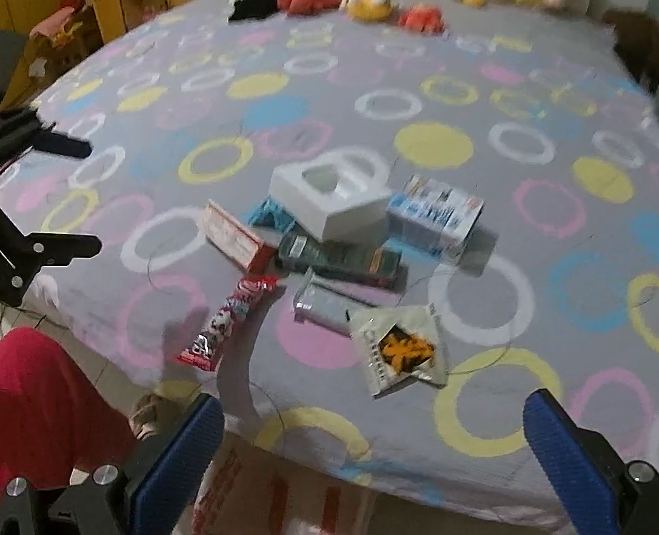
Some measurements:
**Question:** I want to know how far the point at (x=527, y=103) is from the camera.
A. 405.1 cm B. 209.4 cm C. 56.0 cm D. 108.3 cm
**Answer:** C

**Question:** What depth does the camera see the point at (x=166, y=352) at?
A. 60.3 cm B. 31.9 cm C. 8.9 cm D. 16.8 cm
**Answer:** B

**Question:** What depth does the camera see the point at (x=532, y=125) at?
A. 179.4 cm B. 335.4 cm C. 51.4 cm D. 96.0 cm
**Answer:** C

